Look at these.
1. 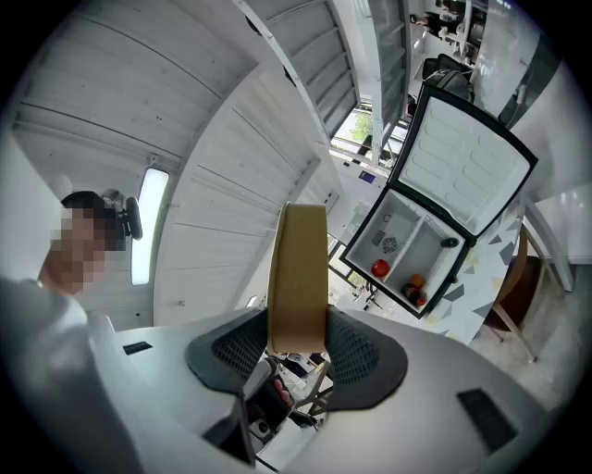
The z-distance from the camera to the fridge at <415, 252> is 0.61 m.
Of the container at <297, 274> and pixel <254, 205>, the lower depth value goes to the container at <297, 274>.
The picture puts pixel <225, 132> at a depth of 1.17 m.
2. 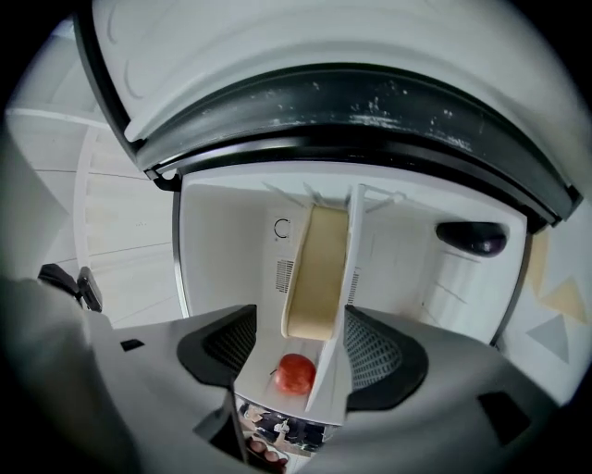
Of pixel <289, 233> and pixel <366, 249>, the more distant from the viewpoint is pixel <289, 233>.
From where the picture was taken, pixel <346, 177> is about 0.10 m away.
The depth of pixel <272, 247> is 0.33 m.
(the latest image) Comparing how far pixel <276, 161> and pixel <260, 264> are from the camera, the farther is pixel <260, 264>.
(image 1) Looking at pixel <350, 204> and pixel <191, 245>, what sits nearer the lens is pixel <191, 245>.
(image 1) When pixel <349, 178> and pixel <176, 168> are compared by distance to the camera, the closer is pixel <176, 168>.
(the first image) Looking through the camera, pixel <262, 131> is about 1.46 m away.
